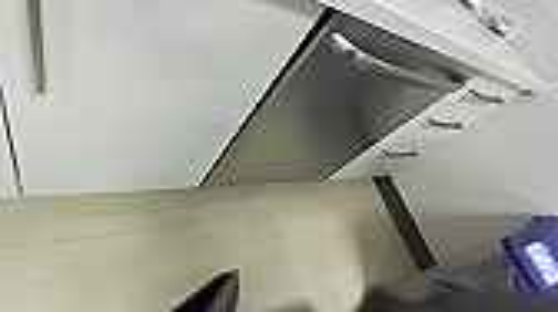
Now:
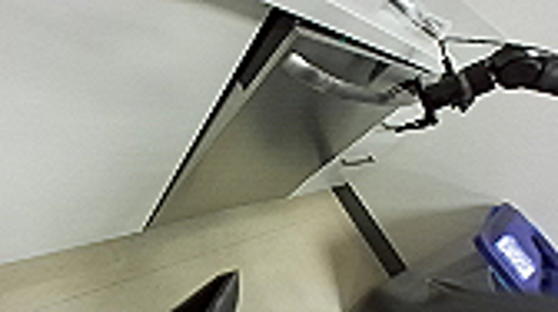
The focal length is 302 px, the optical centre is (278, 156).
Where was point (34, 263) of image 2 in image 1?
[115, 199]
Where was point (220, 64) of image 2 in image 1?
[278, 49]
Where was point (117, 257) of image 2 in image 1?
[176, 205]
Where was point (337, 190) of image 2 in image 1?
[377, 180]
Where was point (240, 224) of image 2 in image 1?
[281, 196]
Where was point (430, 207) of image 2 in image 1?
[470, 209]
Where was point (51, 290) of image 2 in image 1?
[125, 221]
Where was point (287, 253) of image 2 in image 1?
[320, 230]
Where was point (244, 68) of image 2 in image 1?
[300, 53]
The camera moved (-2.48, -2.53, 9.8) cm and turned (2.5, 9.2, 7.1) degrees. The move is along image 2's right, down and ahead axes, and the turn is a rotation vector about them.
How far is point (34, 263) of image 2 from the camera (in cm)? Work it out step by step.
Same point in image 1: (115, 199)
Lens distortion: small
Corrected for the turn = (115, 199) rotated by (-2.5, -9.2, -7.1) degrees = (53, 243)
Disparity in y = 243 − 263 = -20 px
Pixels from centre = 243 − 156 = 87 px
Depth = (focal length × move down − pixels from centre × move ahead) / disparity = (302 × (-2.53) − 87 × 9.8) / (-20) = (-764.06 − 852.6) / (-20) = -1616.66 / (-20) = 80.8 cm
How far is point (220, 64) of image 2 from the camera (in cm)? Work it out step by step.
Same point in image 1: (278, 49)
Lens distortion: small
Corrected for the turn = (278, 49) rotated by (-2.5, -9.2, -7.1) degrees = (217, 66)
Disparity in x = 217 − 220 = -3 px, too small to triangulate
Depth by eye ≈ 49.5 cm
